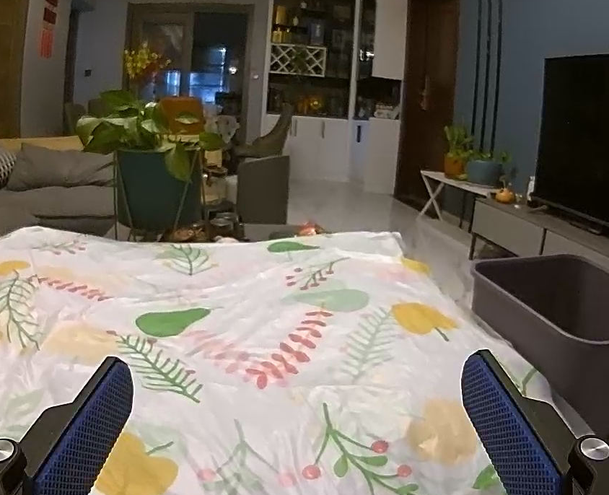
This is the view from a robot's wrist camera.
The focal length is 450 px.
### i need the depth for the floral cloth seen at 231,361
Use m. Format: JSON
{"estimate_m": 0.388}

### Camera-to-gray bin seen at 576,317 range in m? Format: JSON
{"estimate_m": 0.564}

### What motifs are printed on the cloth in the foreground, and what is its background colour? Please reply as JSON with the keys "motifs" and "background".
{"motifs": ["leaves", "sprigs", "berries", "fruit-like shapes"], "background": "white"}

### Give me the direct distance from the gray bin seen at 576,317 to point 193,379. Use m. Format: JSON
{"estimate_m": 0.545}

### What's the camera's distance to point 541,172 in m? Format: JSON
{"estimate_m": 2.191}

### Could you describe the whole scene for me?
This is a home living area, with a printed cloth spread across the foreground and an open bin on the right. Behind it are a leafy plant in a dark green pot, a grey sofa and a television by a blue wall. Farther back there are chairs, white cabinets and shelves.

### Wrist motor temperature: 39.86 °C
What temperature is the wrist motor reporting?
39.86 °C

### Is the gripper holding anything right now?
No, nothing is held between its two open fingers.

